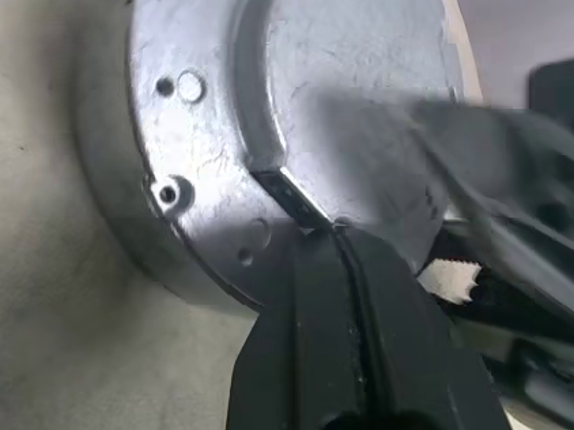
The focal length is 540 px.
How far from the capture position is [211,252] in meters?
0.09

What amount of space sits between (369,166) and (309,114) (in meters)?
0.02

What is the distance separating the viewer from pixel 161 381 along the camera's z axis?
0.11 metres

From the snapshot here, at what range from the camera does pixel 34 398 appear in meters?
0.09

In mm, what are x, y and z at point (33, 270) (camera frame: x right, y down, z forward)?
(-44, 10, 93)

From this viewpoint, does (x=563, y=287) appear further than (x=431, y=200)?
No

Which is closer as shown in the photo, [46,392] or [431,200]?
[46,392]

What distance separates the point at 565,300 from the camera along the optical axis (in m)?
0.10

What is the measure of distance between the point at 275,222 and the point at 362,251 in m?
0.02

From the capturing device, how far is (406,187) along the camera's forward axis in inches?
4.62

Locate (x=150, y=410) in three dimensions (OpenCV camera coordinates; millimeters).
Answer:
(-27, 39, 108)

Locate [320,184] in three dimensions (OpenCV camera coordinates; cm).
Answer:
(0.6, -0.6, 10.2)

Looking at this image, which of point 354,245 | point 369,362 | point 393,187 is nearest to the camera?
point 369,362

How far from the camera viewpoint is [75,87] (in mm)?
106

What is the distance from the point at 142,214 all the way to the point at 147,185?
0.046 feet

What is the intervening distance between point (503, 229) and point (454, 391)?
0.05 meters

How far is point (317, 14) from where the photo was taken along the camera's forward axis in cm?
10.6

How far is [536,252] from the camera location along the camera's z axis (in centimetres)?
9.8

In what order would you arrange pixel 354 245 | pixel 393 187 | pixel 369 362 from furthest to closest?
1. pixel 393 187
2. pixel 354 245
3. pixel 369 362

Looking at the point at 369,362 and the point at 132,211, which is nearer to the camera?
the point at 369,362

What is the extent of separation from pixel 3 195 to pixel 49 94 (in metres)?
0.02

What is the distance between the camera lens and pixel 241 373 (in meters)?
0.06

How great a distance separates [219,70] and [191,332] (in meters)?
0.06
